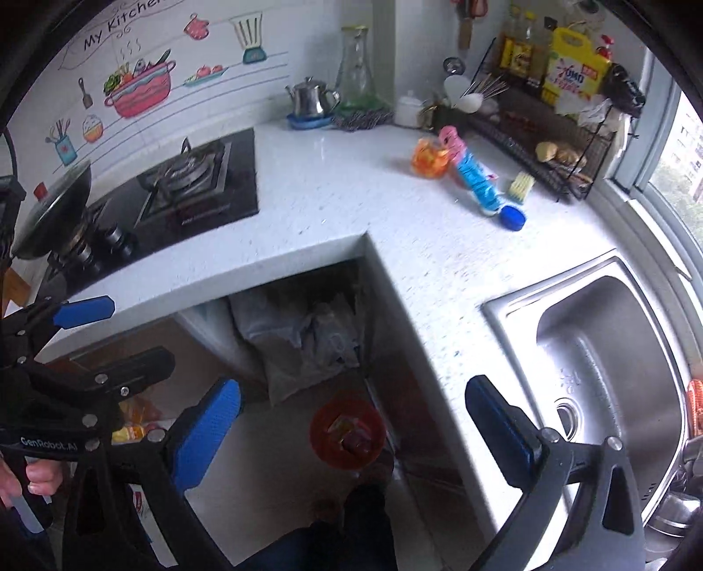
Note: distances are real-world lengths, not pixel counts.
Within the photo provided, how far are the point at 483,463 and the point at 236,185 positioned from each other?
52.7 centimetres

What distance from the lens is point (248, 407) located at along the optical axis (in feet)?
3.176

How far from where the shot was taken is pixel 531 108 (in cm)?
43.7

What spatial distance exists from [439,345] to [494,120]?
629 millimetres

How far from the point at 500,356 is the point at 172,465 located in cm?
27.8

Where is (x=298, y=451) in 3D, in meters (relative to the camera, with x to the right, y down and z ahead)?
(-0.211, 0.581, 0.879)

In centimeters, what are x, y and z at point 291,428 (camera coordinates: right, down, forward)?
(-24.3, 50.5, 92.6)

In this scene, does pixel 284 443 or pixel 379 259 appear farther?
pixel 284 443

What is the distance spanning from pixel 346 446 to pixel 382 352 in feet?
1.657

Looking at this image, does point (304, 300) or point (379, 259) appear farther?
point (304, 300)

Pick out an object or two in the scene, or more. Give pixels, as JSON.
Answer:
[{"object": "sink", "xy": [615, 360]}]

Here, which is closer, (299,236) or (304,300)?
(299,236)

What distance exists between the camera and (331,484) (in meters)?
0.808

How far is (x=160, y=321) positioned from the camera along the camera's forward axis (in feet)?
1.223

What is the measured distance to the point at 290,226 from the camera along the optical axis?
0.349 metres

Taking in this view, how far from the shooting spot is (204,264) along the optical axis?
32.1 centimetres

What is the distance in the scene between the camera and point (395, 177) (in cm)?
41.1

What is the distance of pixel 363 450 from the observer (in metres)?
0.807
